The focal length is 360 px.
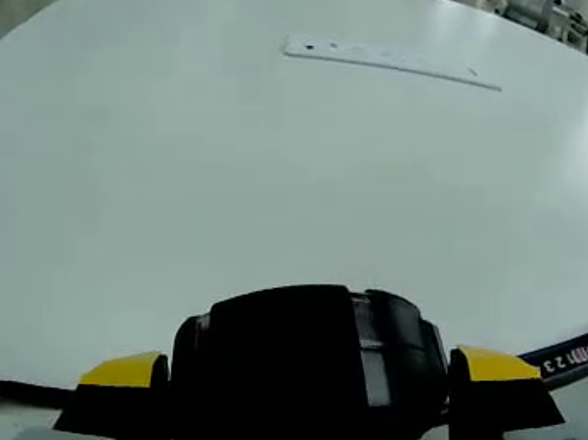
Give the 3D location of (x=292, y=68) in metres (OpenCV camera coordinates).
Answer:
(-0.004, -0.152, 0.341)

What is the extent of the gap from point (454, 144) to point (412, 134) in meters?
0.040

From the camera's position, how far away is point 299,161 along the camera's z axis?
247 millimetres

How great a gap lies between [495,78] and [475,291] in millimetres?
378

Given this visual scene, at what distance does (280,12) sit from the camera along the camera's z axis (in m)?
0.465

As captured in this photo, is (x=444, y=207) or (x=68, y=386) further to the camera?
(x=444, y=207)

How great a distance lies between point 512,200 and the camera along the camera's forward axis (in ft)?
0.815

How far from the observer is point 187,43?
358 mm

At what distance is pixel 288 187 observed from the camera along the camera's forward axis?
23.0 centimetres

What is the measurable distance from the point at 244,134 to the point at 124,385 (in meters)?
0.208

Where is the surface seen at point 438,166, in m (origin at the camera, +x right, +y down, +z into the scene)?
(0.112, -0.040, 0.264)

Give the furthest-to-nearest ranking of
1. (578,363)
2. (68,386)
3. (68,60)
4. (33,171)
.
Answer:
(68,60) > (33,171) > (578,363) > (68,386)

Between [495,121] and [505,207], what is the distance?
14.2cm

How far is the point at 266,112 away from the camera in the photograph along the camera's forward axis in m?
0.282

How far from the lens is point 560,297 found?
0.623ft

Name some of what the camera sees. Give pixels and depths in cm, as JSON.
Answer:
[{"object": "black tape measure case", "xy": [312, 383], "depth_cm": 7.2}]

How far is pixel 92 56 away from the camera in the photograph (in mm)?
323

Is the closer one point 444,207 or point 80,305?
point 80,305
